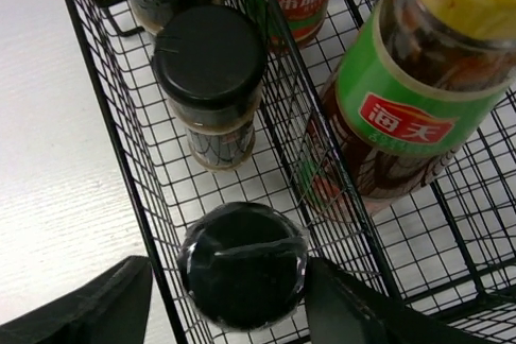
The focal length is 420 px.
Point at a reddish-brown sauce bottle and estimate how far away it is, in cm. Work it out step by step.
Position in the image: (420, 93)
Endpoints: (378, 2), (494, 104)
Span in pixels = sqrt((494 - 378)**2 + (104 - 2)**2) = 154 px
Real span ~ 3.4 cm
Depth = focal length * real span / span in pixels = 420 * 3.4 / 154 = 9.3 cm
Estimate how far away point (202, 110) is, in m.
0.150
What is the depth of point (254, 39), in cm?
14.7
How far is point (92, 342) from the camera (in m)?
0.087
